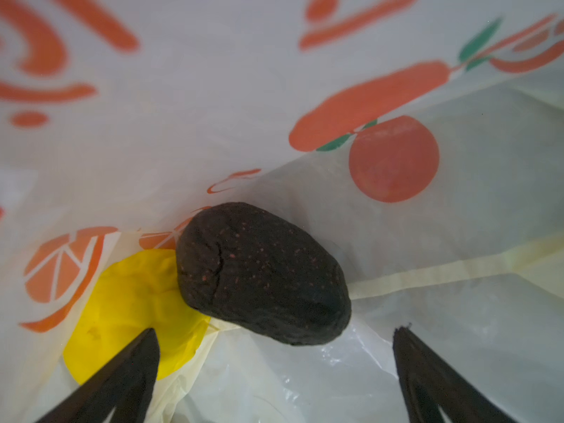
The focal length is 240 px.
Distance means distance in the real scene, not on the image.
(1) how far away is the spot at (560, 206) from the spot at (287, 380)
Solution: about 16.0 centimeters
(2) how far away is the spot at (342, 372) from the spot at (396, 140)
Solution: about 12.3 centimeters
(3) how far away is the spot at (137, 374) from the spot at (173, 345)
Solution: about 4.6 centimeters
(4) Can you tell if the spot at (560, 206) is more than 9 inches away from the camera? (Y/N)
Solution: N
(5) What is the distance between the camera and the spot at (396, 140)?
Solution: about 12.7 centimeters
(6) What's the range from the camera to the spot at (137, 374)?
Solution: about 8.1 centimeters
